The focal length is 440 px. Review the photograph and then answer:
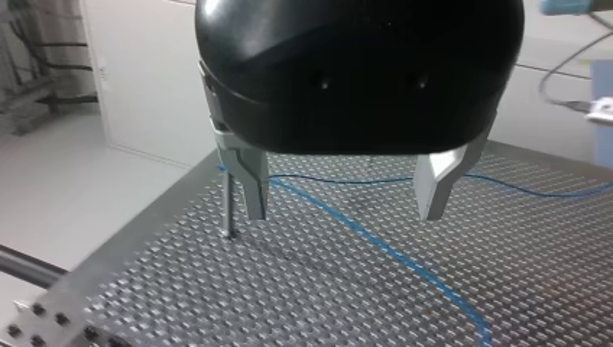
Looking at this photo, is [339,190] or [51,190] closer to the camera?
[339,190]

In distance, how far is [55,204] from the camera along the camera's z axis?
1.65m

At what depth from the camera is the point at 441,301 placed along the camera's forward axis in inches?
20.93

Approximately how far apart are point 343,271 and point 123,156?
1644 mm

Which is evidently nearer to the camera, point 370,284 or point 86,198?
point 370,284

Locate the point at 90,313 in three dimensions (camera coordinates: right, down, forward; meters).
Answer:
(-0.236, 0.134, 0.471)

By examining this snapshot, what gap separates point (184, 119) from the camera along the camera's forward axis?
1731 millimetres

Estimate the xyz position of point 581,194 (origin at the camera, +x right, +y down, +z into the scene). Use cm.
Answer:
(46.5, 1.2, 75.8)

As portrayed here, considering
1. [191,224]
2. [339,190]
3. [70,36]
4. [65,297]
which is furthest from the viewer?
[70,36]

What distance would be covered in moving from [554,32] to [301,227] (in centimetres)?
99.9

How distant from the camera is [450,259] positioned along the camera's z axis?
592mm

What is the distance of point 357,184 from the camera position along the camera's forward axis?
2.358 ft

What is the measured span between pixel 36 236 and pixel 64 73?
94.9 cm

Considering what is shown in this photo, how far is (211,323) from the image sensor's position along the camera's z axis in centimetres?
47.5

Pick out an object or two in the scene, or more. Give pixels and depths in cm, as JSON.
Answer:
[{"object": "upright post", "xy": [226, 207], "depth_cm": 56.2}]

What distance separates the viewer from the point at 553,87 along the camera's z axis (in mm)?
1221

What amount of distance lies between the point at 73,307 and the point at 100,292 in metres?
0.03

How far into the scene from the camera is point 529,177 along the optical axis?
790 millimetres
